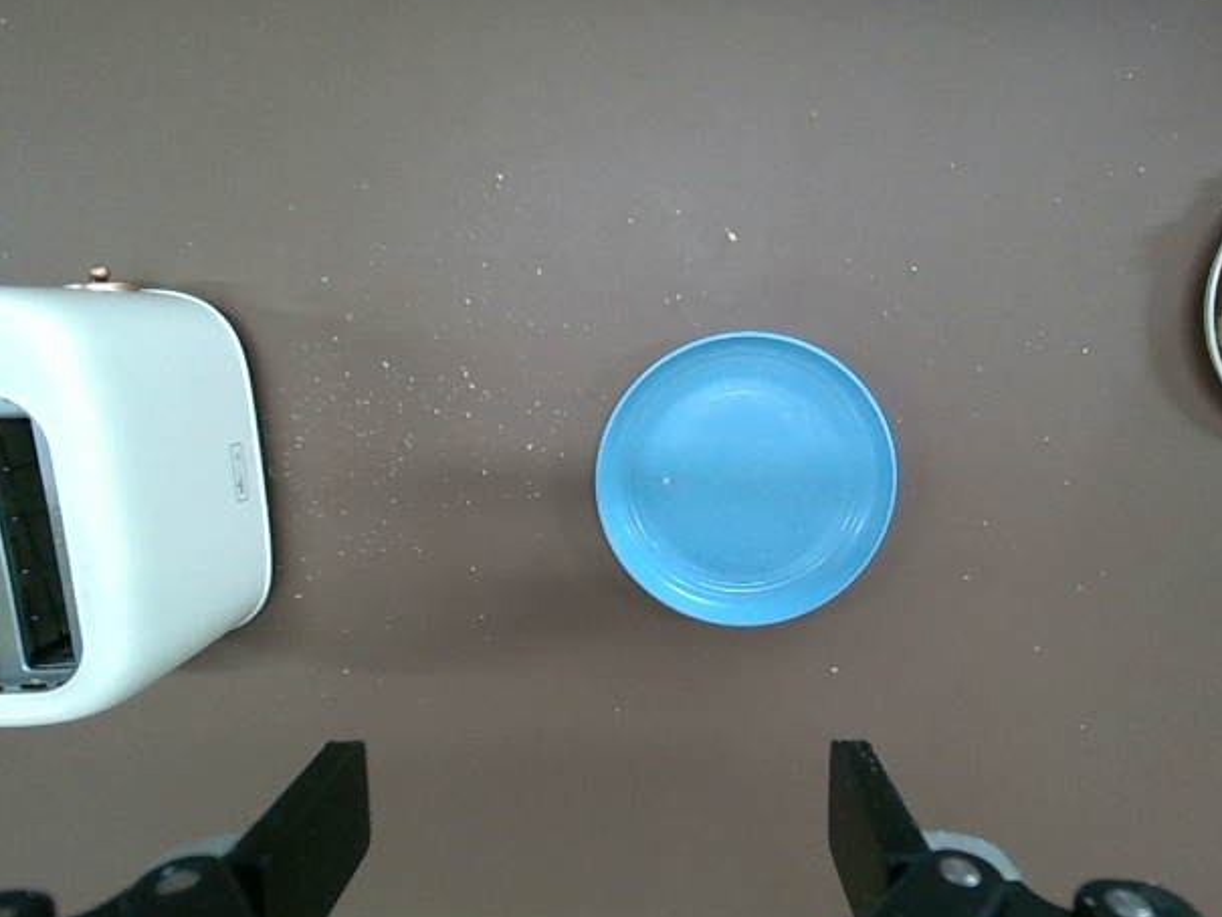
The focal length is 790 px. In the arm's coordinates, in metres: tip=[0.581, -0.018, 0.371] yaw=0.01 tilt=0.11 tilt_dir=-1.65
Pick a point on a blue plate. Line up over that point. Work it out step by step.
Blue plate: at (748, 477)
Where the gripper would land: (641, 445)
Offset right in the picture ≈ 0.072 m
Offset up in the picture ≈ -0.025 m
Picture right, in the arm's axes = (cos(yaw), sin(yaw)) = (cos(0.01), sin(0.01)) = (1.000, 0.010)
Picture up, in the arm's axes = (-sin(yaw), cos(yaw)) = (-0.010, 1.000)
Move = offset right * picture right + offset up * picture up = 0.072 * (1.000, 0.010) + (-0.025) * (-0.010, 1.000) = (0.072, -0.024) m
Target = tip + move = (0.581, -0.018) + (0.072, -0.024) = (0.653, -0.042) m
Distance to move = sqrt(0.072^2 + (-0.024)^2) = 0.076 m
Lined up before the move (within 0.02 m)? 0.076 >= 0.02, so no
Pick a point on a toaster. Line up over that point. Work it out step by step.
Toaster: at (140, 493)
Where the gripper would land: (641, 445)
Offset right in the picture ≈ -0.254 m
Offset up in the picture ≈ 0.003 m
Picture right, in the arm's axes = (cos(yaw), sin(yaw)) = (cos(0.01), sin(0.01)) = (1.000, 0.010)
Picture up, in the arm's axes = (-sin(yaw), cos(yaw)) = (-0.010, 1.000)
Move = offset right * picture right + offset up * picture up = -0.254 * (1.000, 0.010) + 0.003 * (-0.010, 1.000) = (-0.254, 0.000) m
Target = tip + move = (0.581, -0.018) + (-0.254, 0.000) = (0.327, -0.018) m
Distance to move = sqrt((-0.254)^2 + 0.000^2) = 0.254 m
Lined up before the move (within 0.02 m)? 0.254 >= 0.02, so no
